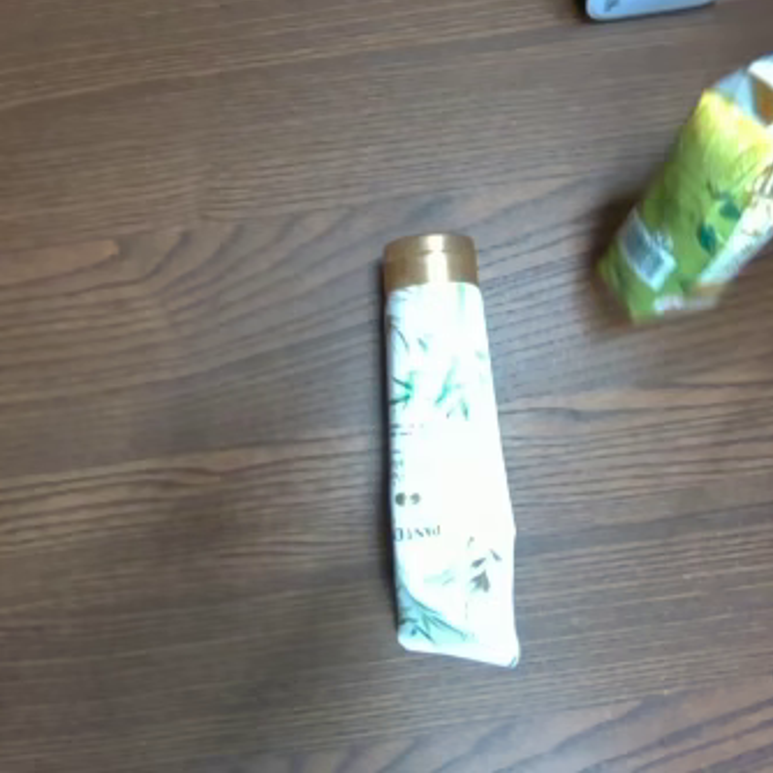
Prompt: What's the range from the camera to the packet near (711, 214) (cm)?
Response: 31.7 centimetres.

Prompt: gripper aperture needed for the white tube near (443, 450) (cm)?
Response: 5.7 centimetres.

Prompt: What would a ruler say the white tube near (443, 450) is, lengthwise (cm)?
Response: 20.5 centimetres.

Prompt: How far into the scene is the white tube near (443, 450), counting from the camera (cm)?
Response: 35.7 centimetres.

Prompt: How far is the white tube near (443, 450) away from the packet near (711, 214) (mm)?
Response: 157 millimetres.

